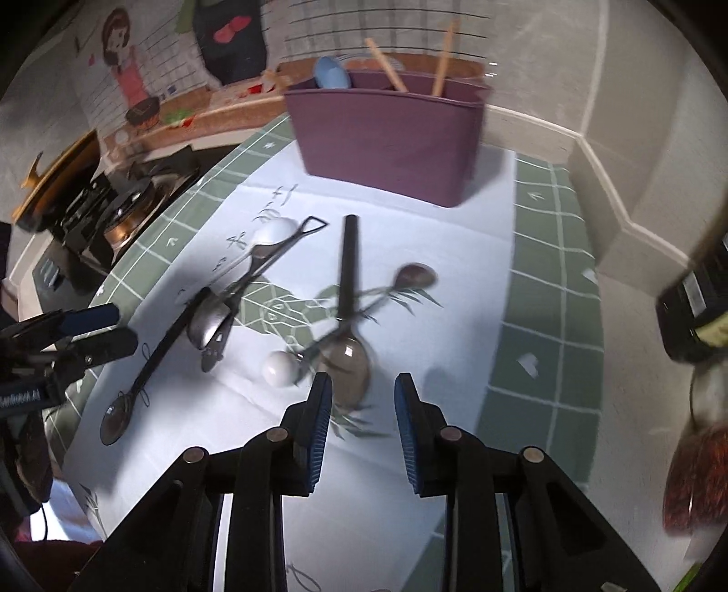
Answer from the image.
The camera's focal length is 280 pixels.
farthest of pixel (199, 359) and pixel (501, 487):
Pixel (199, 359).
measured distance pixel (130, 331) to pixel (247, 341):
0.085 metres.
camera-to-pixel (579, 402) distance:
0.131 metres.
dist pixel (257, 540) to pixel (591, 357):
0.209 metres.
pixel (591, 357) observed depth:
0.144 metres.
